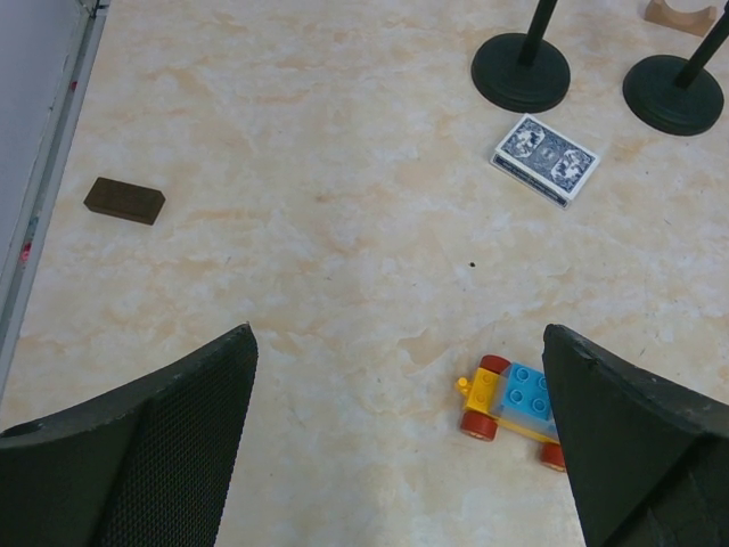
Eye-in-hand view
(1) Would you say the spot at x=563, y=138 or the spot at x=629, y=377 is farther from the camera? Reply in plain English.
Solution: Checking the spot at x=563, y=138 against the spot at x=629, y=377, the farther from the camera turns out to be the spot at x=563, y=138.
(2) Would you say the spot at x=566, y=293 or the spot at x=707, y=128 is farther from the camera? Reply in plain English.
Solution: Checking the spot at x=566, y=293 against the spot at x=707, y=128, the farther from the camera turns out to be the spot at x=707, y=128.
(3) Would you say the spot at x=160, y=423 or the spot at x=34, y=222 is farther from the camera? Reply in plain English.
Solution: Checking the spot at x=160, y=423 against the spot at x=34, y=222, the farther from the camera turns out to be the spot at x=34, y=222.
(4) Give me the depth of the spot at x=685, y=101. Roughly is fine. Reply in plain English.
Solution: The spot at x=685, y=101 is at a depth of 507 mm.
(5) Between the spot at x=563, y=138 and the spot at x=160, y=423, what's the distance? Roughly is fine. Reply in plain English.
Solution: As the crow flies, the spot at x=563, y=138 to the spot at x=160, y=423 is 482 mm.
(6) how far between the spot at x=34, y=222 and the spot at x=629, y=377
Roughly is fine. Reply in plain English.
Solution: Going straight from the spot at x=34, y=222 to the spot at x=629, y=377 covers 519 mm.
